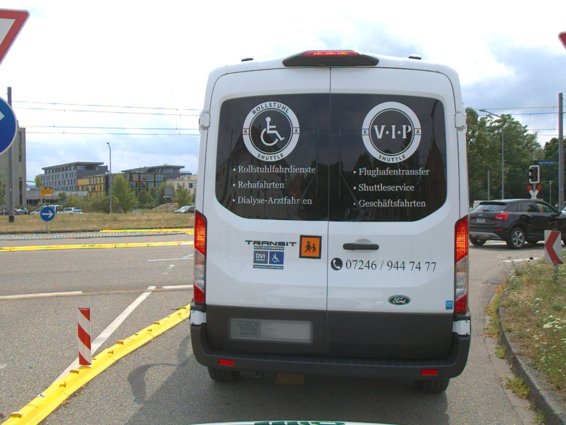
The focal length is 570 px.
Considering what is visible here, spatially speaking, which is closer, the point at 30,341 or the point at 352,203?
the point at 352,203

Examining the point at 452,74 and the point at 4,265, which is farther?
the point at 4,265

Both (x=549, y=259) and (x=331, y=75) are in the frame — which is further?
(x=549, y=259)

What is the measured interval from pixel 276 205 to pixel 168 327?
3.38 meters

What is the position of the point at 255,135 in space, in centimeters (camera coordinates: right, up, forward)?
(-19, 51, 394)

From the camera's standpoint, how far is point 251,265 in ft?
12.7

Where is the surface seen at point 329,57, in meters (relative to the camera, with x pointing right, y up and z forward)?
(0.31, 0.99, 3.86)

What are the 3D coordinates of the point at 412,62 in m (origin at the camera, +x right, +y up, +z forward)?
(0.88, 0.97, 3.91)

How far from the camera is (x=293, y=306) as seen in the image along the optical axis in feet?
12.6

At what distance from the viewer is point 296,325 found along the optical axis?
12.9ft

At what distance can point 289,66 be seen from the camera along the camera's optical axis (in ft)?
13.2

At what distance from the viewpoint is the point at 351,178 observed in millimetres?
3849

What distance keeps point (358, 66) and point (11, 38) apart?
3.36 metres

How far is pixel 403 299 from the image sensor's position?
3.77 metres

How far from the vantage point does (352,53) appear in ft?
12.7

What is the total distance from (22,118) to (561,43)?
17.7ft

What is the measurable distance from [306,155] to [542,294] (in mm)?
5604

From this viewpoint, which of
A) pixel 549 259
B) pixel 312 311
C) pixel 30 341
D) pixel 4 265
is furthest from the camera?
pixel 4 265

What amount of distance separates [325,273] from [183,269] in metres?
9.15

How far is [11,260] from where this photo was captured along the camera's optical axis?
14189 mm

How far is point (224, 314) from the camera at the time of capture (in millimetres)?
3889

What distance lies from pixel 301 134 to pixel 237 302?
1172 mm

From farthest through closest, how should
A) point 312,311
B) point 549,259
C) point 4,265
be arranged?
1. point 4,265
2. point 549,259
3. point 312,311
